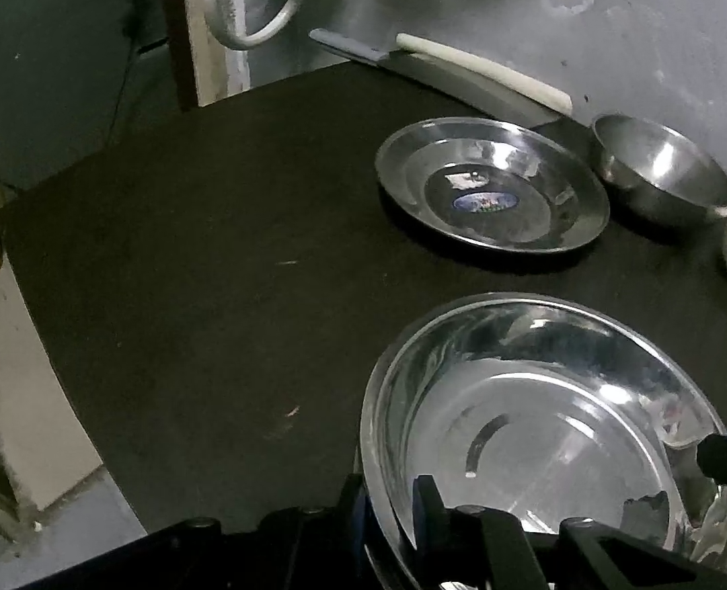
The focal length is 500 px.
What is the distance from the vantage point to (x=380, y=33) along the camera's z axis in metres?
0.588

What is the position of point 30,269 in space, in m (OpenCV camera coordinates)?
(-0.221, -0.024, 0.279)

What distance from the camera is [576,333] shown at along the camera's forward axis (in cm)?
21.2

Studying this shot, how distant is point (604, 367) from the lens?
21.0 centimetres

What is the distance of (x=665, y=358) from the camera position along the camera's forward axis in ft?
0.651

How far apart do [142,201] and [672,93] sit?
0.446m

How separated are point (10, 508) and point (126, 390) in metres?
0.945

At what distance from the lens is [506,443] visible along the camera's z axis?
195 mm

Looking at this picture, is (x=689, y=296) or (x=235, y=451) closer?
(x=235, y=451)

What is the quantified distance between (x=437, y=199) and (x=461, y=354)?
15.4cm

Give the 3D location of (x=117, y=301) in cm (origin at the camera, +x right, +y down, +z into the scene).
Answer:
(-14.0, 0.0, 26.2)

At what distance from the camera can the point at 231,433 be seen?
0.211m

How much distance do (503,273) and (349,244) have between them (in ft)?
0.304

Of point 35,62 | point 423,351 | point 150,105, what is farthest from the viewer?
point 150,105

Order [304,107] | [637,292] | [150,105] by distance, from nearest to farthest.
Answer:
[637,292], [304,107], [150,105]

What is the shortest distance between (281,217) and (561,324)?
0.183 m

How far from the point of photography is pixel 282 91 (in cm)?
44.5

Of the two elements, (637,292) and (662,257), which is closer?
(637,292)

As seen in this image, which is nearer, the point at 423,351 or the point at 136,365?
the point at 423,351

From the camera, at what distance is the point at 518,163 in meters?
0.359

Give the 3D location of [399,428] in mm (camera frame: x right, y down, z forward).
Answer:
(13, 48, 178)

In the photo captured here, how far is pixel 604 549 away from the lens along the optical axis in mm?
77

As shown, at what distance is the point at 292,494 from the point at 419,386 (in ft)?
0.228
